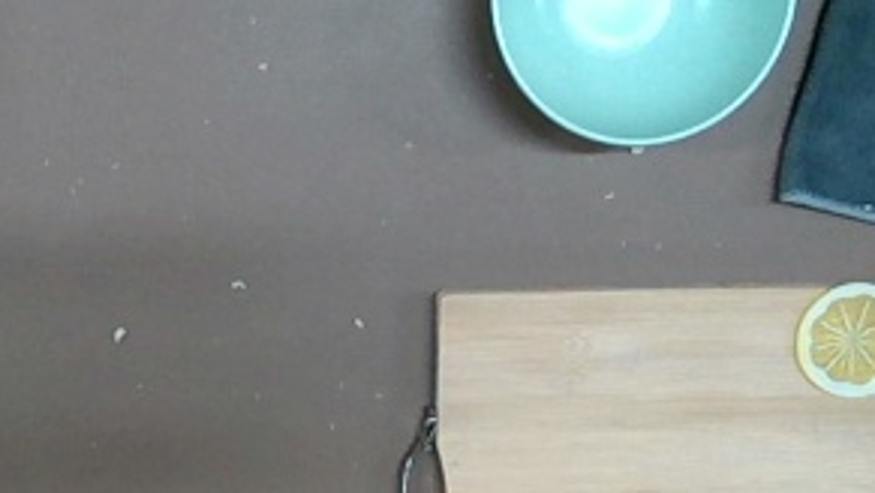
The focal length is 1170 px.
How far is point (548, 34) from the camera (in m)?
0.545
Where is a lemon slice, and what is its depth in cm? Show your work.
Location: (861, 329)
Edges: (856, 284), (856, 395)
Size in pixels = 395 - 284 = 111 px
Physical size ≈ 5.6 cm
Distance from the camera = focal length · physical size / size in pixels = 1170 · 5.6 / 111 = 59.0 cm
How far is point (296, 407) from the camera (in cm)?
60.3
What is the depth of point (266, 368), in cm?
59.9
